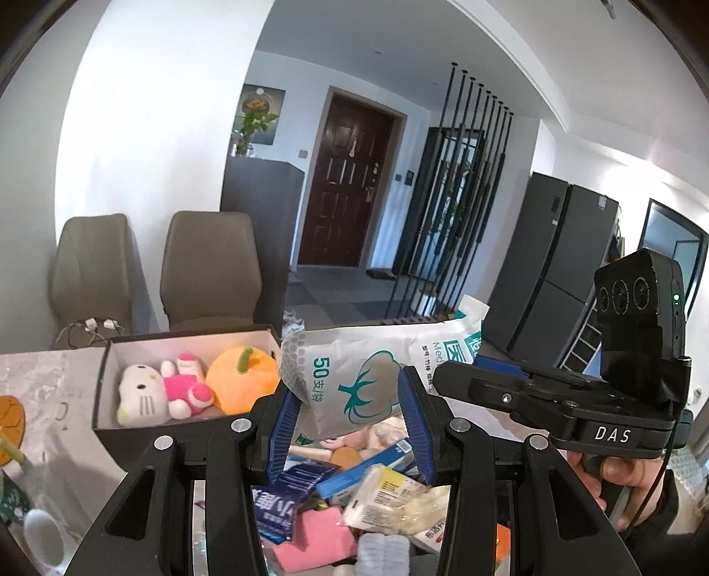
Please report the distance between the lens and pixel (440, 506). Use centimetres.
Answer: 24.4 cm
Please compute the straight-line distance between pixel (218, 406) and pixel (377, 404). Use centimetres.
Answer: 37.3 cm
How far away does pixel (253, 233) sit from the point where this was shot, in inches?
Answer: 45.0 in
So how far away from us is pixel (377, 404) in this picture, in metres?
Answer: 0.124 m
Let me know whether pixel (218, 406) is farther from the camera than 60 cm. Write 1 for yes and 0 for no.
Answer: 0
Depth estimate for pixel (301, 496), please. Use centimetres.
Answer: 25.0 cm
